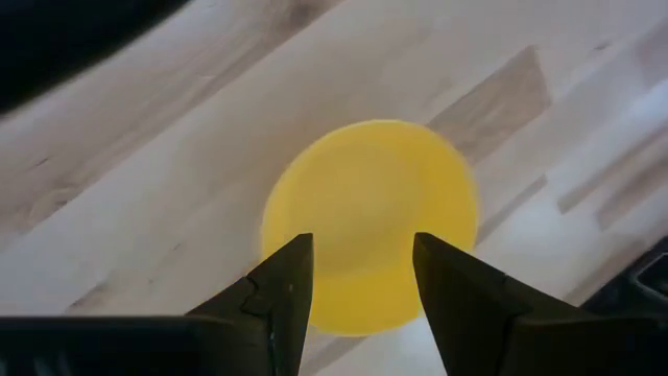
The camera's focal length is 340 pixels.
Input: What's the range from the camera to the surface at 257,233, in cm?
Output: Around 20.5 centimetres.
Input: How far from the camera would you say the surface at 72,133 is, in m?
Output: Around 0.165 metres.
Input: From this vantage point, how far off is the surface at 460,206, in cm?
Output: Around 19.0 centimetres.
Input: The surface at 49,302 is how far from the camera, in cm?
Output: Around 18.4 centimetres.
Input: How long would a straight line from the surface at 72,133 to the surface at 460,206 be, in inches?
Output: Around 8.1 inches.
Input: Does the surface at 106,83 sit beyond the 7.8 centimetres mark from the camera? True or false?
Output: True.
